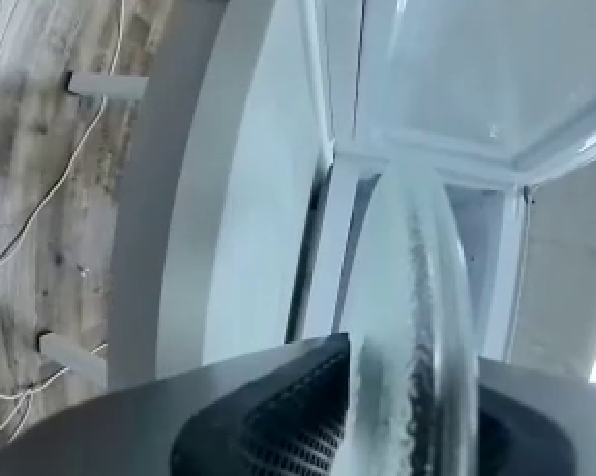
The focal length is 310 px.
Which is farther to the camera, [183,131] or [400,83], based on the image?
[400,83]

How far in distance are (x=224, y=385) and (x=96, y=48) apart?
40.84 inches

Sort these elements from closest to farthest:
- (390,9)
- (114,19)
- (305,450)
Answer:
1. (305,450)
2. (390,9)
3. (114,19)

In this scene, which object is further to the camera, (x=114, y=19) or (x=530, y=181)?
(x=114, y=19)

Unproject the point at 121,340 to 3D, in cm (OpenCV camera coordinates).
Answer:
(-9.1, 5.4, 15.6)

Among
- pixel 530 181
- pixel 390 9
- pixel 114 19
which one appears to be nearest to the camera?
pixel 390 9

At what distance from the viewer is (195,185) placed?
4.93 inches

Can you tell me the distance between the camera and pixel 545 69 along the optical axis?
131 millimetres

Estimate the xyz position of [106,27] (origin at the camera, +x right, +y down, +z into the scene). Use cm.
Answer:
(-59.1, -57.5, 74.1)

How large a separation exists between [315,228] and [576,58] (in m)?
0.291

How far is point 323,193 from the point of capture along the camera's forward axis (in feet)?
1.139

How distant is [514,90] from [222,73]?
184mm

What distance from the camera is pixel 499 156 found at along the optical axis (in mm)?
255

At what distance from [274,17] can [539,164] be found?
0.260m

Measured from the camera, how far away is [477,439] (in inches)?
2.57

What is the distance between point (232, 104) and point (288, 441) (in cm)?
12.1

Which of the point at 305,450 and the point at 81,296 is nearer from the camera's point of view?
the point at 305,450

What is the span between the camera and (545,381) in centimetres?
6.3

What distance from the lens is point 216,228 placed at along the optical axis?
128 millimetres

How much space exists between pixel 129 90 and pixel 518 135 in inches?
32.52

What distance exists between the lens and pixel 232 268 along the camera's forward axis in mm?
153

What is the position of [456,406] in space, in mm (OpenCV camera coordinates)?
(38, 44, 69)

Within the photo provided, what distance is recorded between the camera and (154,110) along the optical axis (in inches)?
5.88
